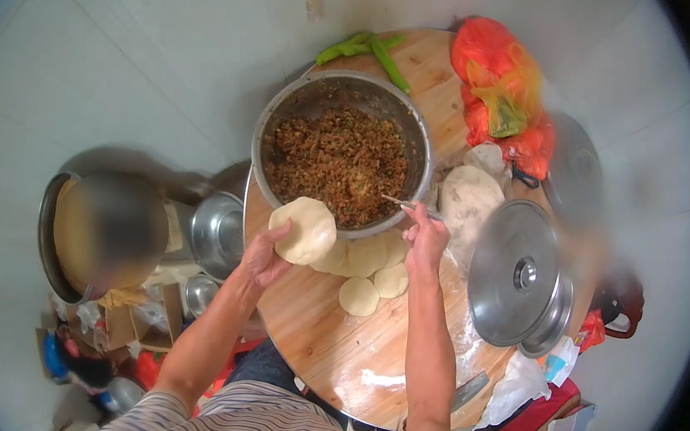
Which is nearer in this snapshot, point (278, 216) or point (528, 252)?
point (278, 216)

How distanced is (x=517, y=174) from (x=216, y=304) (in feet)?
2.709

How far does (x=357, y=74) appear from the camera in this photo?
1.782 ft

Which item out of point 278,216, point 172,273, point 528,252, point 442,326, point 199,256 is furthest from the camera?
point 172,273

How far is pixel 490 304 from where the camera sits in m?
0.506

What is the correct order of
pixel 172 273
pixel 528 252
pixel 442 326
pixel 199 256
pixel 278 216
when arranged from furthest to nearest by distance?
pixel 172 273 → pixel 199 256 → pixel 528 252 → pixel 278 216 → pixel 442 326

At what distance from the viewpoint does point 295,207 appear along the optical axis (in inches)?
17.55

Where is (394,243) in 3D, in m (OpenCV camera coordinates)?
(0.113, 0.065, 0.581)

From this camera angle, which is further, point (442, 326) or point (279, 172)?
point (279, 172)

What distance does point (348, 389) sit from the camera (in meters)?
0.551

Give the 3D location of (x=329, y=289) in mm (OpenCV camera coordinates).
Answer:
(-35, 172, 576)

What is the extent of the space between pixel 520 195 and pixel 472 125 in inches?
10.40

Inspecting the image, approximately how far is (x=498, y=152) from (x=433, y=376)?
2.058 feet

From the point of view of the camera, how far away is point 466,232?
1.758ft

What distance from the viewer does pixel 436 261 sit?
0.403 meters

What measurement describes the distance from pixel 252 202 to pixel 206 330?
34.2 cm

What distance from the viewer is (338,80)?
547mm

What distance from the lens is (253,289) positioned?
38.1 cm

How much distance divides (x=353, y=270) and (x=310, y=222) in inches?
7.40

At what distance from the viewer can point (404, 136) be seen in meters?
0.596

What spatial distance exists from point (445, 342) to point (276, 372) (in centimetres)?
45.4

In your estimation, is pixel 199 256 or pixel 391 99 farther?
pixel 199 256

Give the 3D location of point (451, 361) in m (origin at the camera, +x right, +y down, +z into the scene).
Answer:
(0.181, 0.242, 0.349)
